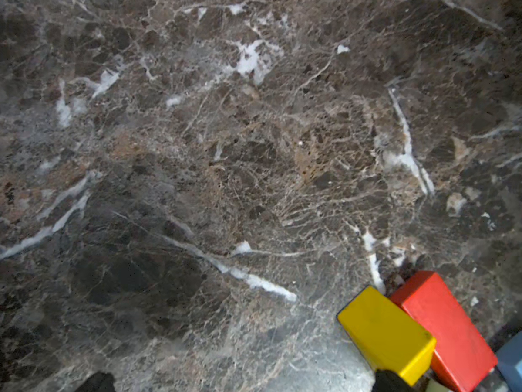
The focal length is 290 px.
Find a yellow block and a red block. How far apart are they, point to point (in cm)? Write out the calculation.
Yellow block: at (395, 343), depth ≈ 15.3 cm
Red block: at (465, 360), depth ≈ 16.4 cm
Difference across the image ≈ 4.7 cm
Depth difference = 16.4 - 15.3 = 1.1 cm
Total distance = √(difference across the image² + depth difference²) = √(4.7² + 1.1²) = 4.8 cm
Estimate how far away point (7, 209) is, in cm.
16.0
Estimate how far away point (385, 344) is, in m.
0.154
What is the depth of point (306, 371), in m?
0.167
